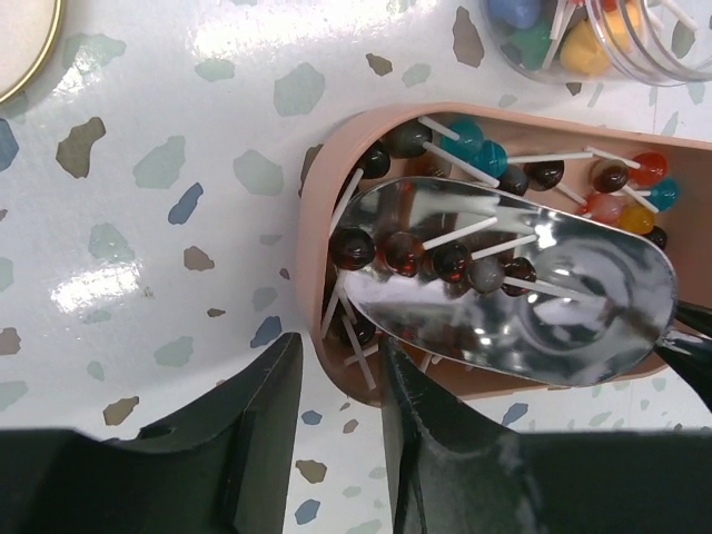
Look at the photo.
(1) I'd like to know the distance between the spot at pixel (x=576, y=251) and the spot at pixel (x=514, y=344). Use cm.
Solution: Approximately 4.0 cm.
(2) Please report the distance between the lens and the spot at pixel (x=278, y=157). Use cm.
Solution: Roughly 15.1 cm.
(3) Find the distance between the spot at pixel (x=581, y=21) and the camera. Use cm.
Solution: Depth: 13.8 cm.
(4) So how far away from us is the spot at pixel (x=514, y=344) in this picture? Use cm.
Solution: Estimated at 16.0 cm.
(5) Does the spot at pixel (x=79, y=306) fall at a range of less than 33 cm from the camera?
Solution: Yes.
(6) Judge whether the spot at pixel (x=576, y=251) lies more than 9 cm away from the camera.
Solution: Yes.
